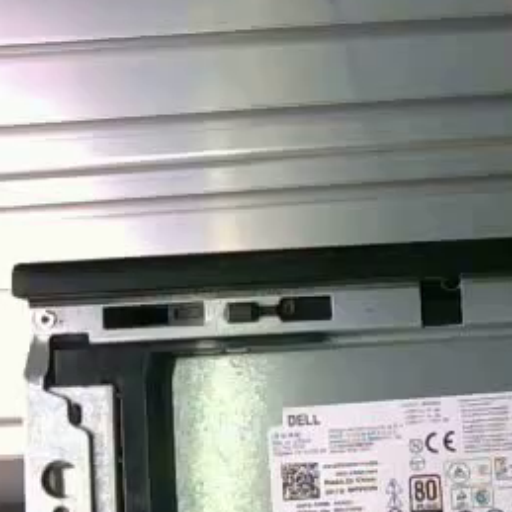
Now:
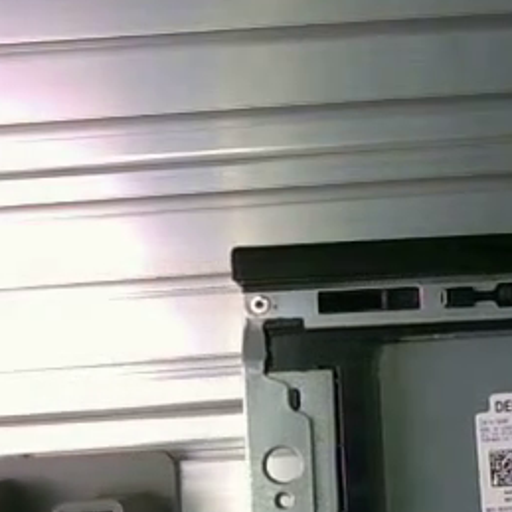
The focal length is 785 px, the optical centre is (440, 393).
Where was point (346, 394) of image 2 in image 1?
[128, 408]
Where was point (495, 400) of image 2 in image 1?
[287, 414]
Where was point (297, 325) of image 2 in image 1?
[82, 340]
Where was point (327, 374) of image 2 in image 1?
[108, 389]
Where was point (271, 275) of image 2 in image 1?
[57, 290]
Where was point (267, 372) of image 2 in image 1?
[48, 387]
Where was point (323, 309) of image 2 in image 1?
[108, 324]
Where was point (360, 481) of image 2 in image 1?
[149, 494]
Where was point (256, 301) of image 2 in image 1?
[41, 316]
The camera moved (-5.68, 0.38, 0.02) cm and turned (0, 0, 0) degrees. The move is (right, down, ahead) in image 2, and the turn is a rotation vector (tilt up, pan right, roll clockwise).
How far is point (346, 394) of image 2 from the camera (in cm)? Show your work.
Same point in image 1: (128, 408)
Lens distortion: small
Without the rotation = (128, 408) rotated by (0, 0, 0) degrees = (128, 408)
Disparity in x = 128 − 346 = -218 px
Pixels from centre = 128 − 440 = -312 px
Depth = (focal length × move right − pixels from centre × move ahead) ÷ disparity = (785 × (-5.68) − (-312) × 0.02) ÷ (-218) = (-4458.8 − (-6.24)) ÷ (-218) = -4452.56 ÷ (-218) = 20.4 cm
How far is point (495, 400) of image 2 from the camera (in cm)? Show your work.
Same point in image 1: (287, 414)
Lens distortion: small
Without the rotation = (287, 414) rotated by (0, 0, 0) degrees = (287, 414)
Disparity in x = 287 − 495 = -208 px
Pixels from centre = 287 − 440 = -153 px
Depth = (focal length × move right − pixels from centre × move ahead) ÷ disparity = (785 × (-5.68) − (-153) × 0.02) ÷ (-208) = (-4458.8 − (-3.06)) ÷ (-208) = -4455.74 ÷ (-208) = 21.4 cm
